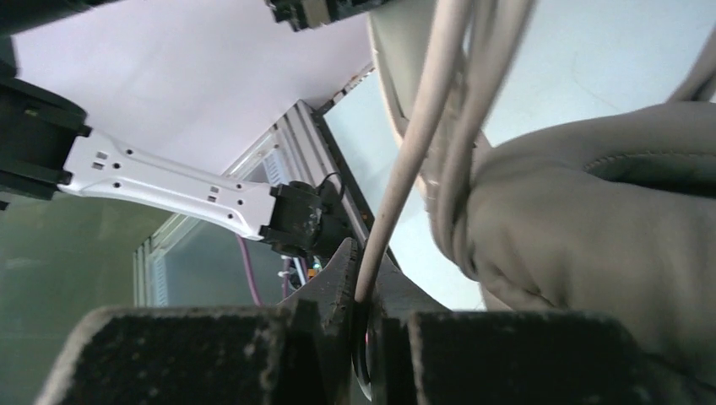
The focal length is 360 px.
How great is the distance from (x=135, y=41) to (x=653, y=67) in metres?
0.665

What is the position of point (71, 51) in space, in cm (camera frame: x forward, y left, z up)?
(50.7, 40.9, 21.5)

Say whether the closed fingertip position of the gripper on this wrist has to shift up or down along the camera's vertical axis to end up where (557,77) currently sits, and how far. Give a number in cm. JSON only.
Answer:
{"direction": "up", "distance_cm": 17.0}

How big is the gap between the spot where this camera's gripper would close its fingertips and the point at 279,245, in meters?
0.298

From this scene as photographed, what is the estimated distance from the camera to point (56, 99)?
1.069 feet

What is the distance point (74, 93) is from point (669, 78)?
779 mm

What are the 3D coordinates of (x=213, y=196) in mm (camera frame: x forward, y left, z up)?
(389, 159, 7)

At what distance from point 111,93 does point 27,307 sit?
1164 mm

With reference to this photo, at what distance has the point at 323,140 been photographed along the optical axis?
653 millimetres

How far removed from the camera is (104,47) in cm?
51.9

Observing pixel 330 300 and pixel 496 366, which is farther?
pixel 330 300

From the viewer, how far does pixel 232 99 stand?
0.658 m

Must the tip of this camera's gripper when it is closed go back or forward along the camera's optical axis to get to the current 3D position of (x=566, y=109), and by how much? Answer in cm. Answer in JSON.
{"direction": "forward", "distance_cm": 26.8}

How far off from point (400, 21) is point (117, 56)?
1.860 ft

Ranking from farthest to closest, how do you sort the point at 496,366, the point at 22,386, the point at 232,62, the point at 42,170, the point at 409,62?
the point at 22,386
the point at 232,62
the point at 42,170
the point at 409,62
the point at 496,366

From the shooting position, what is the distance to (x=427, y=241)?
46.6 centimetres

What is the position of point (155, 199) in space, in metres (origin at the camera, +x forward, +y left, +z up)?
(0.366, 0.208, 0.004)

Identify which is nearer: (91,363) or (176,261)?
(91,363)

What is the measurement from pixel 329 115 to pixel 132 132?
1.148ft

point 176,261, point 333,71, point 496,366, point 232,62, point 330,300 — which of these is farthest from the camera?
point 176,261

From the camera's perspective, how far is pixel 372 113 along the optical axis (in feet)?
1.938

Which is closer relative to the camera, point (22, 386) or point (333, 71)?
point (333, 71)

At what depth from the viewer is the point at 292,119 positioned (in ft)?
2.318

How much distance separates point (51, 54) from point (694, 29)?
78.6 cm

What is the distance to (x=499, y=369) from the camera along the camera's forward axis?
31 mm

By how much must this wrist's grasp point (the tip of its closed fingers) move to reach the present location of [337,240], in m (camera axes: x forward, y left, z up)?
(0.360, 0.032, -0.035)

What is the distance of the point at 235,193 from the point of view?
40.0cm
